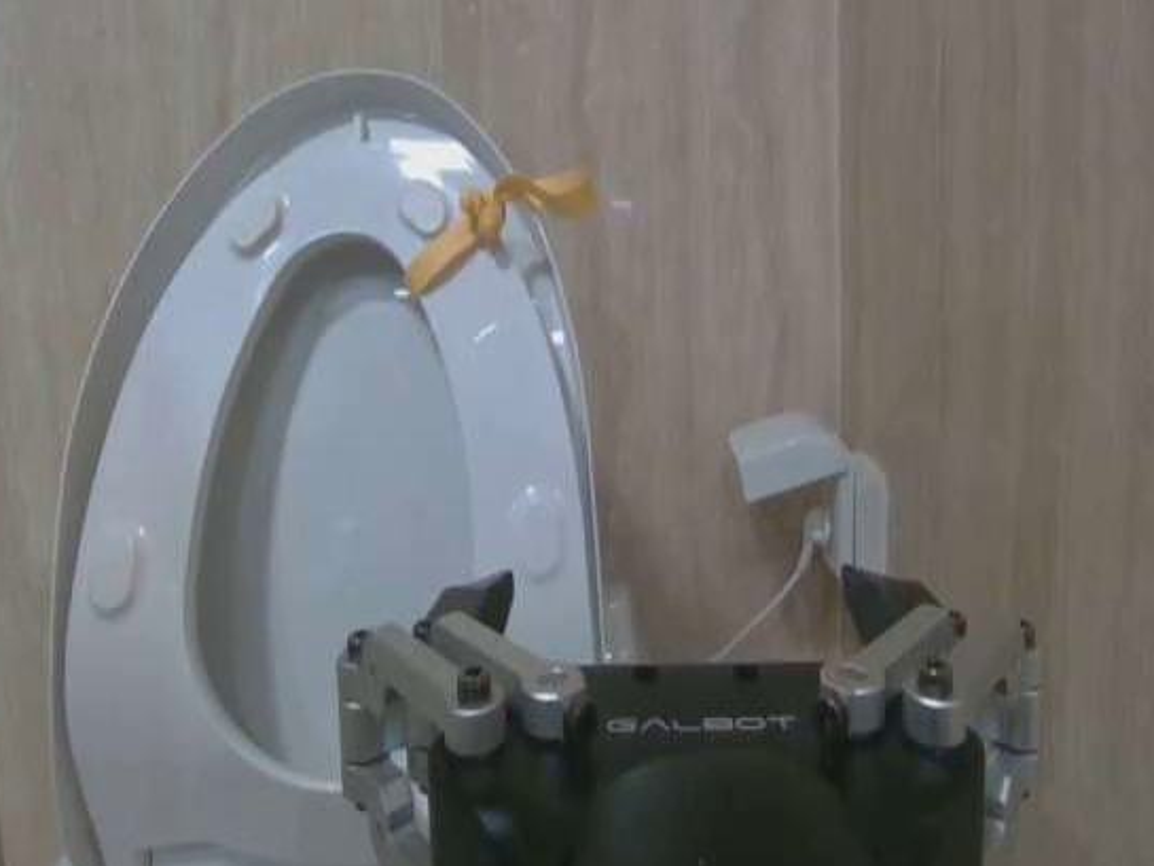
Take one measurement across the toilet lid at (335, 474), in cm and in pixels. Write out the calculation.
Physical size ≈ 39.1 cm
Edges: (64, 474), (589, 474)
Apparent size = 589 - 64 = 525 px
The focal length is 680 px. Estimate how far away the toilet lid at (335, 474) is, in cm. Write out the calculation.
Depth = focal length × physical size / apparent size = 680 × 39.1 / 525 = 50.6 cm
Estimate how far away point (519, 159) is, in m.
0.789
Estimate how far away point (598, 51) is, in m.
0.783
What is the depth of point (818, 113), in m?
0.794
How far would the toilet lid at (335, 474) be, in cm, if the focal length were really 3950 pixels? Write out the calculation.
Depth = focal length × physical size / apparent size = 3950 × 39.1 / 525 = 294.2 cm
